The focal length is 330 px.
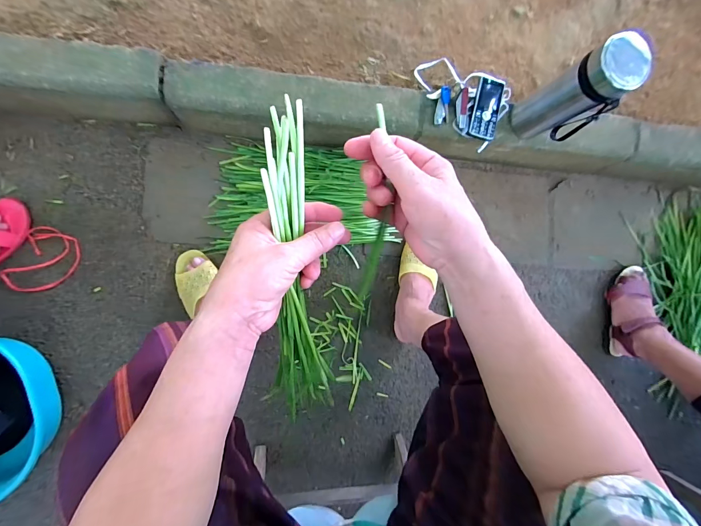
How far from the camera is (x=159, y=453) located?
0.734ft

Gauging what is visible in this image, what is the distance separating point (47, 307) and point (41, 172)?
11.36 inches

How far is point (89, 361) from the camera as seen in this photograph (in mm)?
720

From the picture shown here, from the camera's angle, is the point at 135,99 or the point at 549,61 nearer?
the point at 135,99

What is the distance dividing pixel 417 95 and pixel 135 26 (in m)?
0.585

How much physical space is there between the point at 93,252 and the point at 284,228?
654 millimetres

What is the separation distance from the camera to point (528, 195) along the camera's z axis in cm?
84.9

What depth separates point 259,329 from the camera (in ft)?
0.859

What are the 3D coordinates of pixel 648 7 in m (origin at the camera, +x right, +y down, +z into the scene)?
(0.795, -0.680, 0.864)

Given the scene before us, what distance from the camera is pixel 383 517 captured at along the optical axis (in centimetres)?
44.2

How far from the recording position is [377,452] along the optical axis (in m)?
0.781

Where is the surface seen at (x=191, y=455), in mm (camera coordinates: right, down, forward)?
(-114, 138, 237)

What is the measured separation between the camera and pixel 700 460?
2.884 ft

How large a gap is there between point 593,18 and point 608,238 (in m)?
0.560

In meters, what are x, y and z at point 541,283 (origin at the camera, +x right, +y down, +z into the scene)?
(0.500, 0.053, 0.853)

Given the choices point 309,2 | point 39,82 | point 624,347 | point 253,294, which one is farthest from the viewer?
point 624,347

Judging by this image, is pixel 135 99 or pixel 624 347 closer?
pixel 135 99

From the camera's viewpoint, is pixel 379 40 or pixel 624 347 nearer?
pixel 379 40

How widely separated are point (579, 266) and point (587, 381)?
740mm

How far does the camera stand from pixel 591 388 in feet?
0.855

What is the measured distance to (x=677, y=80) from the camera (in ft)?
2.866

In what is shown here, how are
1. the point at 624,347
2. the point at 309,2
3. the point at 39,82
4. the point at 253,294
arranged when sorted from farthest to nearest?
the point at 624,347
the point at 309,2
the point at 39,82
the point at 253,294

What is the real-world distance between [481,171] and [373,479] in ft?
2.666
